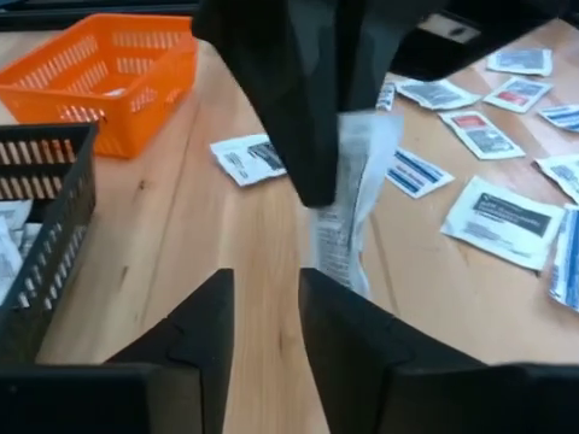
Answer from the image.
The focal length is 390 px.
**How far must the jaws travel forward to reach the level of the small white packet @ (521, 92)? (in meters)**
0.254m forward.

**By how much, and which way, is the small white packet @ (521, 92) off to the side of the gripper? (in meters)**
Just about 0.237m to the right.

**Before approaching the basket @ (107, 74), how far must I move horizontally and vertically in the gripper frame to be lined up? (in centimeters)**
It's 13.5cm to the left and 6.0cm up in the gripper's frame.

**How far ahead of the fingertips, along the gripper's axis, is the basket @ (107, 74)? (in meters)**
About 0.314m.

